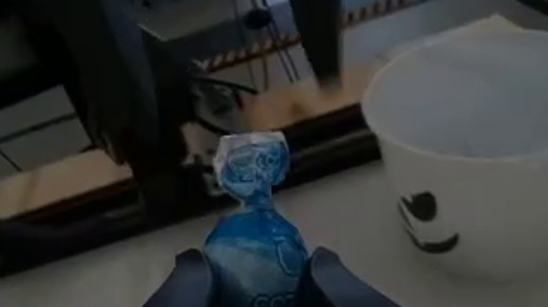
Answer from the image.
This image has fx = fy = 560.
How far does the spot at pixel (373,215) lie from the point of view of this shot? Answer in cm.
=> 46.1
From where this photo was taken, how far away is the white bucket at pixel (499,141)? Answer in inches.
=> 17.5
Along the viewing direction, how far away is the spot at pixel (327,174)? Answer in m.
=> 0.515
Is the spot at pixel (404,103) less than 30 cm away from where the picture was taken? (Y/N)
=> N
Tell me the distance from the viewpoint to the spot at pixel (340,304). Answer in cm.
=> 8.3
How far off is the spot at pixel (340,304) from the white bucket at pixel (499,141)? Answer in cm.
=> 39.6
